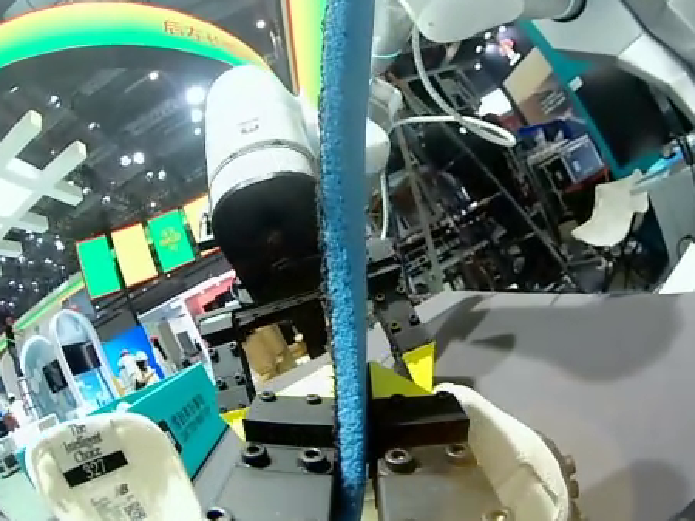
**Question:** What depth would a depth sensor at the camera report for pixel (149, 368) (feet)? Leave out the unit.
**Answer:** 14.3

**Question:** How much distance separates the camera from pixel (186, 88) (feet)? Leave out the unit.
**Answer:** 15.3

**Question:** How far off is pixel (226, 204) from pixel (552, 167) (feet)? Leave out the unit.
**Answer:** 16.5

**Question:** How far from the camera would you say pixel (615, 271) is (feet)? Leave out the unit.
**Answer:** 5.7

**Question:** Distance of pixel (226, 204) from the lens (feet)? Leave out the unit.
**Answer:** 0.5

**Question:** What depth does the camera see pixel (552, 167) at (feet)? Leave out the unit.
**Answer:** 13.0

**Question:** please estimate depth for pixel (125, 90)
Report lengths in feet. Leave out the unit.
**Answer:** 13.0

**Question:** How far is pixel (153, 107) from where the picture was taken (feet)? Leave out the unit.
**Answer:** 15.3

